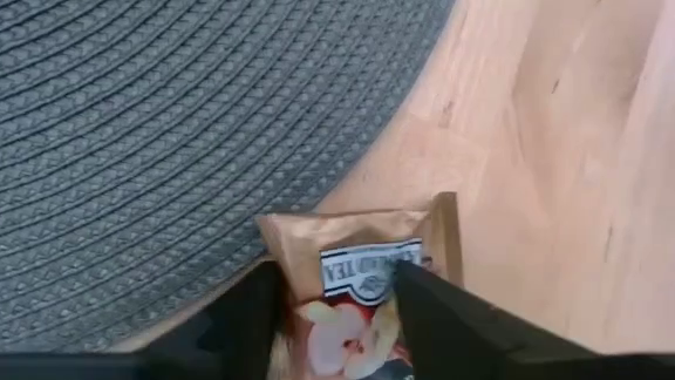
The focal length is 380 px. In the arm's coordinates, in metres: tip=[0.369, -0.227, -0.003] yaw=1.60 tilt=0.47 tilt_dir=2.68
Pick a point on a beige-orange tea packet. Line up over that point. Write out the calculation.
Beige-orange tea packet: pixel (342, 355)
Where the gripper would land: (338, 280)
Error right in the picture ≈ -0.004 m
Error up in the picture ≈ -0.018 m
Picture right, in the arm's axes = (cos(yaw), sin(yaw)) = (cos(1.60), sin(1.60)) = (-0.029, 1.000)
Picture up, in the arm's axes = (-sin(yaw), cos(yaw)) = (-1.000, -0.029)
Move = error right × picture right + error up × picture up = -0.004 × (-0.029, 1.000) + (-0.018) × (-1.000, -0.029) = (0.018, -0.003) m
Goal = tip + move = (0.369, -0.227) + (0.018, -0.003) = (0.387, -0.230) m
Distance to move = √(0.018² + (-0.003)²) = 0.018 m
Already lined up (within 0.02 m)? 0.018 < 0.02, so yes
